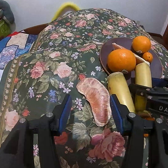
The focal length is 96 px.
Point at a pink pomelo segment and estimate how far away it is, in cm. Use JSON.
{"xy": [97, 99], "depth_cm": 16.6}
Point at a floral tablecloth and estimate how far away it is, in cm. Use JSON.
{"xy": [41, 71], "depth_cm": 20.4}
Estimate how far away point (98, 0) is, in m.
1.095
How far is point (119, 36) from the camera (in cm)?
40.6
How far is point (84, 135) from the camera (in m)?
0.126
